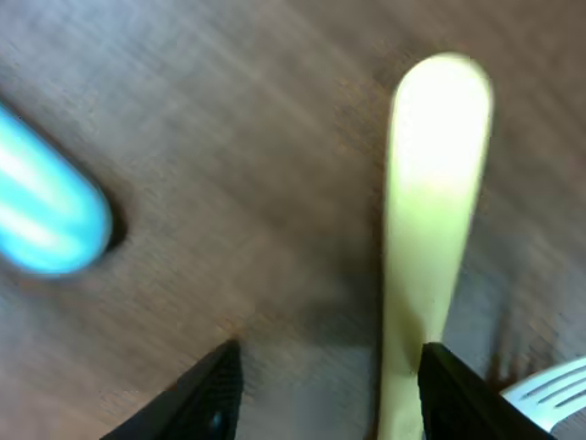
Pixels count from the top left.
<question>Relative to my fingertips, how far to the side is the white fork?
1) 6.4 cm left 2) 6.4 cm right</question>
<answer>2) 6.4 cm right</answer>
<question>How far does the white fork lie from the point of view of this shot?
1) 6.1 cm 2) 11.9 cm</question>
<answer>2) 11.9 cm</answer>
